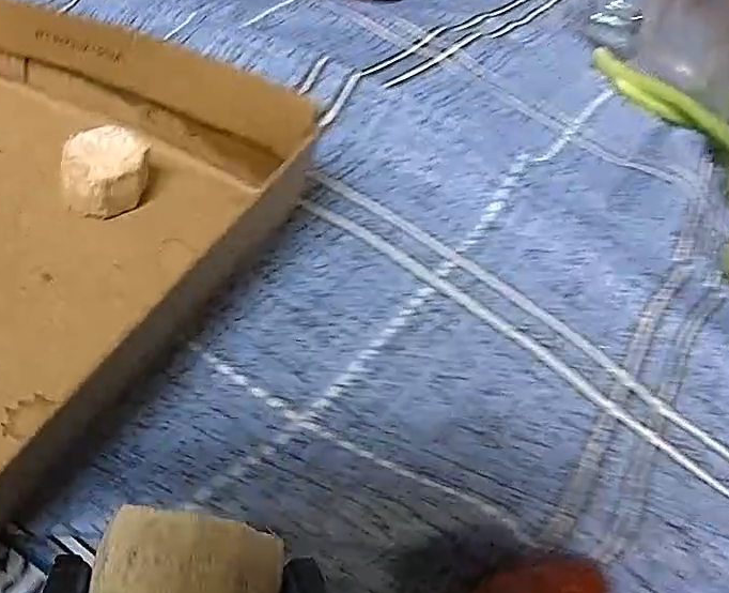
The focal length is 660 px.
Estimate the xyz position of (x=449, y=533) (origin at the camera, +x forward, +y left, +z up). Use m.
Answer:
(0.151, -0.022, -0.056)

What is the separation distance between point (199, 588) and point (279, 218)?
12.7cm

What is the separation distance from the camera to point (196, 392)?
0.537 ft

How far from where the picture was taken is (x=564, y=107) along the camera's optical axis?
317 mm

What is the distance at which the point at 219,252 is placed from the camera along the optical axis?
0.157m

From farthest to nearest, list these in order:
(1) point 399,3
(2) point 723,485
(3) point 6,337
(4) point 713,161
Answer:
(1) point 399,3
(4) point 713,161
(2) point 723,485
(3) point 6,337

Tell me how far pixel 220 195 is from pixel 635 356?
14.8 cm

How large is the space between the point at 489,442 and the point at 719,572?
83 millimetres

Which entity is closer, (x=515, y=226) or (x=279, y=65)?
(x=515, y=226)

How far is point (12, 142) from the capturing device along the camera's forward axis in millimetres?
207

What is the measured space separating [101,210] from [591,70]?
29.9 centimetres

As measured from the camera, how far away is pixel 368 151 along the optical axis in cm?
24.7

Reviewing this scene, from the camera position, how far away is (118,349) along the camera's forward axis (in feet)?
0.420

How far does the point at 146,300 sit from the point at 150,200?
42 millimetres

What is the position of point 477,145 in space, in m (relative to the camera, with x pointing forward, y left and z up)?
(0.242, -0.044, 0.057)

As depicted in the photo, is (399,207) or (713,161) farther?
(713,161)

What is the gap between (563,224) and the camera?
238mm

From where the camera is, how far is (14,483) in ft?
0.370

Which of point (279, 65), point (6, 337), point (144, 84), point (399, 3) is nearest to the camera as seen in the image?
point (6, 337)

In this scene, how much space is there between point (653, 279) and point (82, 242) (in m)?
0.200

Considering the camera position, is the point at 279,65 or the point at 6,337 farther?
the point at 279,65

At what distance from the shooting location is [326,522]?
14.6cm

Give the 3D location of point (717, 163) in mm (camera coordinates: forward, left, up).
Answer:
(320, -198, 78)
